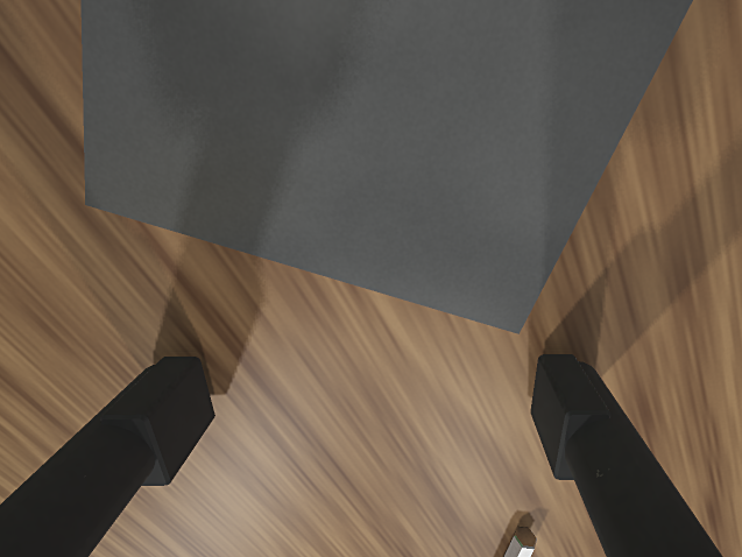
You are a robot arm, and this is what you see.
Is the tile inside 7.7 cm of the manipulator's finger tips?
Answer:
Yes.
